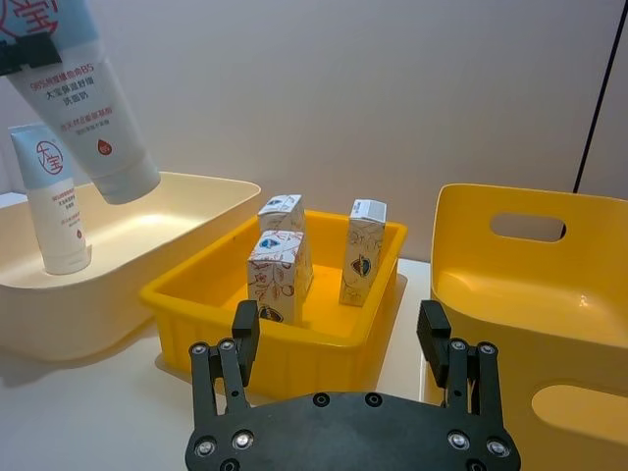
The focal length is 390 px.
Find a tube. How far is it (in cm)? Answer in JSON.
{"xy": [75, 93], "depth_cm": 26.4}
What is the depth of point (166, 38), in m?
0.544
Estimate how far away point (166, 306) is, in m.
0.282
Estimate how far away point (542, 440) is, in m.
0.211
